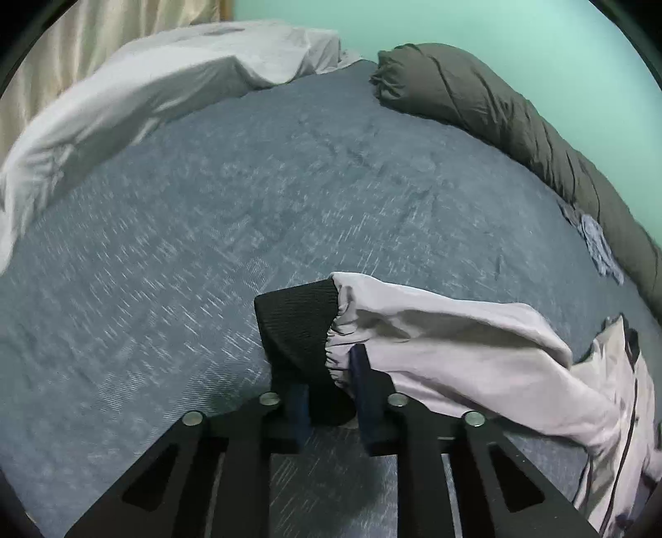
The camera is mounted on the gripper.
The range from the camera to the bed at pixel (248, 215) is 9.1 in.
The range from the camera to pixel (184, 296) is 6.7 in.
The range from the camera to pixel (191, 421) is 2.6 in.
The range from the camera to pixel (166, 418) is 4.8 in.
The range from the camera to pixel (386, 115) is 18.3 in.
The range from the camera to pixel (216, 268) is 7.5 in.
